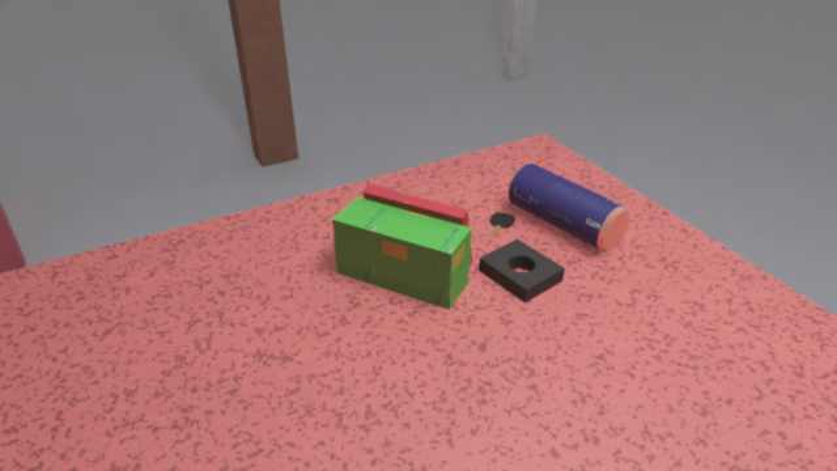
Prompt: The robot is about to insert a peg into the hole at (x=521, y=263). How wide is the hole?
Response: approximately 2.7 cm

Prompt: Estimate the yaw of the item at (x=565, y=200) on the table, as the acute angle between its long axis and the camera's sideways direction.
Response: approximately 49°

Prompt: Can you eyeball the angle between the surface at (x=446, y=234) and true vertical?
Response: approximately 90°

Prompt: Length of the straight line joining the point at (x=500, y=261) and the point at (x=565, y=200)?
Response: approximately 10.7 cm

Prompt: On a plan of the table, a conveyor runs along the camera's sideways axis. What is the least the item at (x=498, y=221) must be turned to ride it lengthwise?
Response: approximately 65°

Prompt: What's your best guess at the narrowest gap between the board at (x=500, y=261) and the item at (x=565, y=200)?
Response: approximately 5.3 cm

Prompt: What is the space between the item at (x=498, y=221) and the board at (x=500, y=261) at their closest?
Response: approximately 3.5 cm

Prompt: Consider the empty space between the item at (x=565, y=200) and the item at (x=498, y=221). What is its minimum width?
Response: approximately 1.3 cm

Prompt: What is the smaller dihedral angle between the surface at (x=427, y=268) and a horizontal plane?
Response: approximately 90°

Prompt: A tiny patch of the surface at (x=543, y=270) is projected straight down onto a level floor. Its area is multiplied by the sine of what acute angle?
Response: approximately 89°

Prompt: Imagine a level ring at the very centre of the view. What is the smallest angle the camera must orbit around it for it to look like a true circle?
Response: approximately 55°

